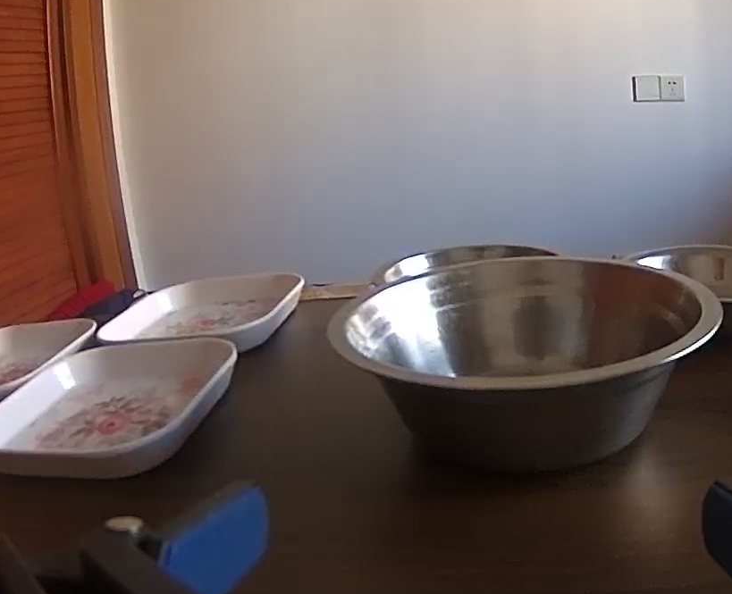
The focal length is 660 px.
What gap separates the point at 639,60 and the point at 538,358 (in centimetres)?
197.1

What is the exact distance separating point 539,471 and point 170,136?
2371 millimetres

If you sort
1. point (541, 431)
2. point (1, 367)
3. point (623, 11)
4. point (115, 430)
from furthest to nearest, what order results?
1. point (623, 11)
2. point (1, 367)
3. point (115, 430)
4. point (541, 431)

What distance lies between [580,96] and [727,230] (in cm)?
68.9

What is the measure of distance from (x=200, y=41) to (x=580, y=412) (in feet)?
7.718

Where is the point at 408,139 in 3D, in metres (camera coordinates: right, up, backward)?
(0.132, 0.532, -2.202)

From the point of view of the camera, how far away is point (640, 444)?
0.915ft

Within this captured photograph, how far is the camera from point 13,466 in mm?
308

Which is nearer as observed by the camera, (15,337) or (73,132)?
(15,337)

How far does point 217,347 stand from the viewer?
1.332ft

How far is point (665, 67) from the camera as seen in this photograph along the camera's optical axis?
1942mm

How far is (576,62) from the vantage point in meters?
2.011

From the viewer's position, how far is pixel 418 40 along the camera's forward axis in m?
2.108

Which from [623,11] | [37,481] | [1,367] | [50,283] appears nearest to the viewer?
[37,481]

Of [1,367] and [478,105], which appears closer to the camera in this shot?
[1,367]

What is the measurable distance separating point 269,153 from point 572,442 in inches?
85.85

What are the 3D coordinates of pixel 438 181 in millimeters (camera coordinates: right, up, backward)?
(239, 391, -2216)

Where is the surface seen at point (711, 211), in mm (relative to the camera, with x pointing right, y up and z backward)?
(1163, 308, -2023)

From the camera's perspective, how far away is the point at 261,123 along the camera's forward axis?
2297 mm

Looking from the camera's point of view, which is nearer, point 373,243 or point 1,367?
point 1,367

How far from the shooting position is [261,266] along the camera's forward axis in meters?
2.439

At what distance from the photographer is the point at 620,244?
6.978ft

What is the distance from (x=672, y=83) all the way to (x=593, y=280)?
194.8 centimetres
